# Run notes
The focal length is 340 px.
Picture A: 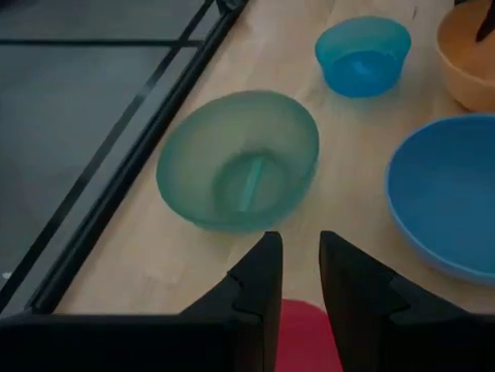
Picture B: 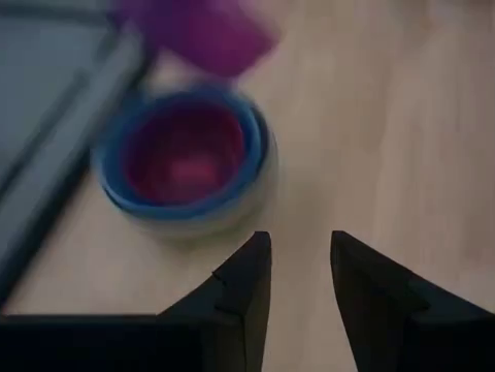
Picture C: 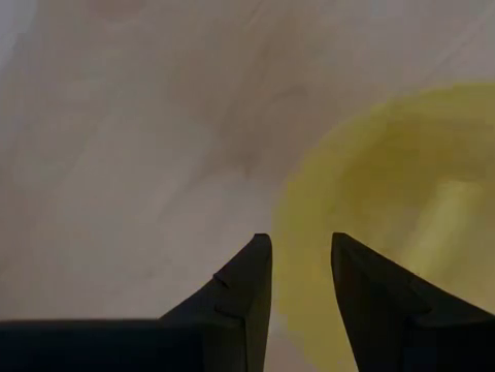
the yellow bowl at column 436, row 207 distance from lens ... 14.8 cm
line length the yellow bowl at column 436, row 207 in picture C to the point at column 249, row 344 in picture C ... 12.4 cm
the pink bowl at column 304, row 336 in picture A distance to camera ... 28.2 cm
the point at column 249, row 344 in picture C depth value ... 6.2 cm
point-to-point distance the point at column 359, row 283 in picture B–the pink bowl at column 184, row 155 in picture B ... 30.3 cm
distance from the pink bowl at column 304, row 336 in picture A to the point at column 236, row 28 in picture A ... 51.8 cm
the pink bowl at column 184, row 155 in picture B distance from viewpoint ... 36.1 cm
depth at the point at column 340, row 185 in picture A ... 36.5 cm
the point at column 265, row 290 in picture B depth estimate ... 8.8 cm
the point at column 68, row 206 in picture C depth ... 17.0 cm
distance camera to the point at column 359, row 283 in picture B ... 7.8 cm
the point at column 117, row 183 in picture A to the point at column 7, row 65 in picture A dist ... 261.1 cm
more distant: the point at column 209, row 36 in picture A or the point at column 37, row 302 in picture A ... the point at column 209, row 36 in picture A
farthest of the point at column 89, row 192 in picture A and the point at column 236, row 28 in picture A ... the point at column 89, row 192 in picture A
